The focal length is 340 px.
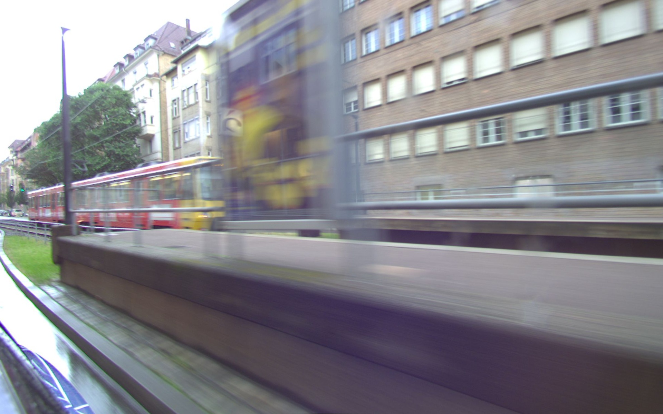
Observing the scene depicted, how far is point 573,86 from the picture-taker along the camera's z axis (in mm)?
1413

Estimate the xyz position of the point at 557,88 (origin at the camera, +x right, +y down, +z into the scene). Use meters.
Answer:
(0.94, -0.46, 1.40)

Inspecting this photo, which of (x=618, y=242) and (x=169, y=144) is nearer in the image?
(x=618, y=242)

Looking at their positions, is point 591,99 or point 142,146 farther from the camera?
point 142,146

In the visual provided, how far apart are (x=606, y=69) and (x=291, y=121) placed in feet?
5.41

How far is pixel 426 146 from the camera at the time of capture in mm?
1810

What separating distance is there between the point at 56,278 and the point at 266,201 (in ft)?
24.1

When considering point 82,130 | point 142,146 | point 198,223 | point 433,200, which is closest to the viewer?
point 433,200

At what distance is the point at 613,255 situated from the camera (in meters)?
2.84

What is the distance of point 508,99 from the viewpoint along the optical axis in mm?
1535

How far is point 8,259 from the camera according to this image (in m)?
10.4

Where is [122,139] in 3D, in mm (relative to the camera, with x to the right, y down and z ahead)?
(-22918, -7282, 38726)

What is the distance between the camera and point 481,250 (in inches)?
131

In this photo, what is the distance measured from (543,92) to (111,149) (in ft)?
143

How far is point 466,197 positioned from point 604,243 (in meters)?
8.58

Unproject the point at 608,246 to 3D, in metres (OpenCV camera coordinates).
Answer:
(6.47, 0.90, 7.90)

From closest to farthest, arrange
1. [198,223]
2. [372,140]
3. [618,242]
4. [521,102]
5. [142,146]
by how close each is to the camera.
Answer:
[521,102] < [372,140] < [618,242] < [198,223] < [142,146]

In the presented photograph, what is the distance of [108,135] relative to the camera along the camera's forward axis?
3838cm

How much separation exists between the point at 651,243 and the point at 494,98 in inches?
343

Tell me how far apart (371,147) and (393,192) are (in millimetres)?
340

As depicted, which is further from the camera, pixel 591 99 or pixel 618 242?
pixel 618 242

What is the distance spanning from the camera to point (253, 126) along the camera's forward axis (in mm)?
2627

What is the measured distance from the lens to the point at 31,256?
36.7 ft
